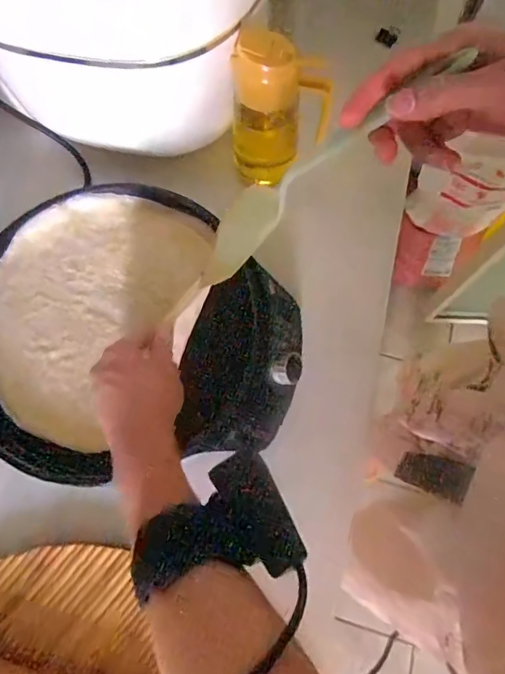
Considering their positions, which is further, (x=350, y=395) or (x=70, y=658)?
(x=350, y=395)

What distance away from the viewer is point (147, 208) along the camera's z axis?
0.499 metres

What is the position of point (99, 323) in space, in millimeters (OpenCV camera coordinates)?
(-151, -15, 481)

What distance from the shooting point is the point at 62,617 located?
435mm

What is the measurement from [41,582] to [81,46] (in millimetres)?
459

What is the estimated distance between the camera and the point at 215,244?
0.493m

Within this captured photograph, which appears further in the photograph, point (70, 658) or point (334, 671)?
point (334, 671)

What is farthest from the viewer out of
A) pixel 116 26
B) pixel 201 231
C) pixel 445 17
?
pixel 445 17

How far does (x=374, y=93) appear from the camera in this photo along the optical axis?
29.1 cm

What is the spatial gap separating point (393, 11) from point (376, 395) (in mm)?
653

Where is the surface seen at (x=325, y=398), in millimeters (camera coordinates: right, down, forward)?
(103, 84, 724)

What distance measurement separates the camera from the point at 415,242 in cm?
62.2

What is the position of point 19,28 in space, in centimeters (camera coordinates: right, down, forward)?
(-19.7, -26.0, 37.7)

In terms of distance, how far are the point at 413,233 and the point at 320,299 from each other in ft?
0.483

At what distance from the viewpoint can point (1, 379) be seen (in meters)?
0.461

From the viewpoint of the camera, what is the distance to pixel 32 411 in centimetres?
45.4

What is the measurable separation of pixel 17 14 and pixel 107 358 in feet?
0.965

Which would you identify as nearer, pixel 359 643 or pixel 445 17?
pixel 445 17

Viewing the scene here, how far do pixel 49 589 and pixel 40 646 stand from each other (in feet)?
0.127

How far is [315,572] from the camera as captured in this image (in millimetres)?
1153

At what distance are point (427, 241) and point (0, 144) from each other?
0.568 meters

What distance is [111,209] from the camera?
0.498 meters

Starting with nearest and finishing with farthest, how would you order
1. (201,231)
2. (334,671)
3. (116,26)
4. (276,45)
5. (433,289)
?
1. (116,26)
2. (276,45)
3. (201,231)
4. (433,289)
5. (334,671)
